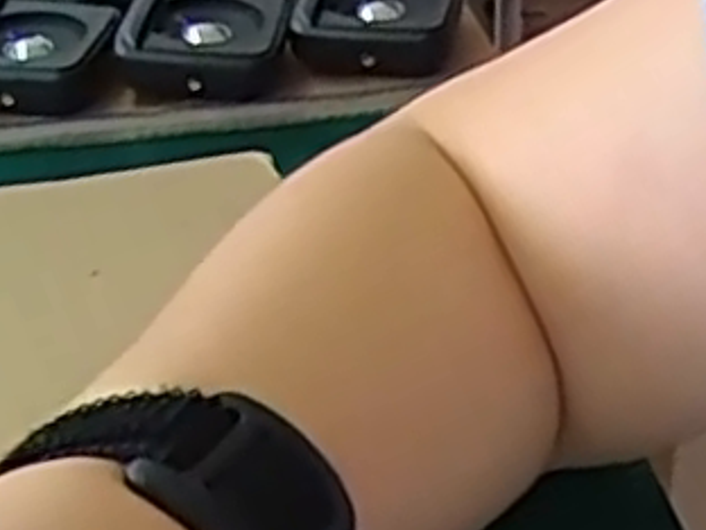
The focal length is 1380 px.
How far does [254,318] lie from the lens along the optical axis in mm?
288

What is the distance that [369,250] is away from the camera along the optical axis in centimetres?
30.1

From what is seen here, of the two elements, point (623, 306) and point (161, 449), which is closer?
point (161, 449)

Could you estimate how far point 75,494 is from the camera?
204 mm

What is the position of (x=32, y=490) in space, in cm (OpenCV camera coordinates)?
(-4.8, 3.4, 20.5)

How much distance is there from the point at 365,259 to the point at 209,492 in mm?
100

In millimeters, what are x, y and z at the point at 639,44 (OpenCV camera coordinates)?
(66, -51, 323)

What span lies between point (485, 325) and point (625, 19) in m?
0.082

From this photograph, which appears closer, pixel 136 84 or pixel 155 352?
pixel 155 352

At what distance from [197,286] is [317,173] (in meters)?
0.048

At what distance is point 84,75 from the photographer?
0.535 m

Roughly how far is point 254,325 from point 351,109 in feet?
0.900

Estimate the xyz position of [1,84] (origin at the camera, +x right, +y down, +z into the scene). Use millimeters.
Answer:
(-138, -70, 528)

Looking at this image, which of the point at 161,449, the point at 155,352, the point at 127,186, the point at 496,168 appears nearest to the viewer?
the point at 161,449

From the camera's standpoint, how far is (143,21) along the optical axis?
1.777 feet

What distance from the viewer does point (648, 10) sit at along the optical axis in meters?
0.325

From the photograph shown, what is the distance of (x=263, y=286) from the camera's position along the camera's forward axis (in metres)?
0.291

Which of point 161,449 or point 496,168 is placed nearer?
point 161,449

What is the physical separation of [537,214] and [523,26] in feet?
4.425

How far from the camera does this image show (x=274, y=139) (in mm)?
552

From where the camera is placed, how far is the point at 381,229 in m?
0.305

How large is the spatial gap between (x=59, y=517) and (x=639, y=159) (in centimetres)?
16.0

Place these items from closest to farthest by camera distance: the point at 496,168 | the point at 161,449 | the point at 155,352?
the point at 161,449, the point at 155,352, the point at 496,168
